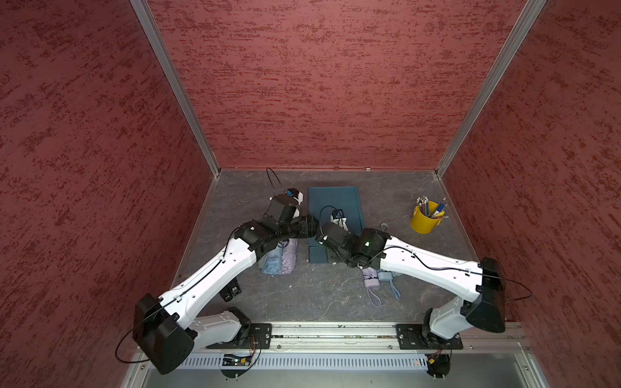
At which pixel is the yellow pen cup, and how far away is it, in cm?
(420, 223), 94.9 cm
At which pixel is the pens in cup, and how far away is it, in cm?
(423, 201), 89.4 cm
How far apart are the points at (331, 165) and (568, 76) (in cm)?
88.9
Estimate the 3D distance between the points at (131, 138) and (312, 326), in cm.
82.1
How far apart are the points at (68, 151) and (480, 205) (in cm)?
132.4
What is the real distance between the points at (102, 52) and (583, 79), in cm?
123.9
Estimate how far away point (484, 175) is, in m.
0.955
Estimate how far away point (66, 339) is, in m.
0.526
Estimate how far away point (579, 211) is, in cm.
60.6
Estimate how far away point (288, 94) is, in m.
0.943
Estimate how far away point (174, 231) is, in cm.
91.4
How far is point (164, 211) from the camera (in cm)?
85.6
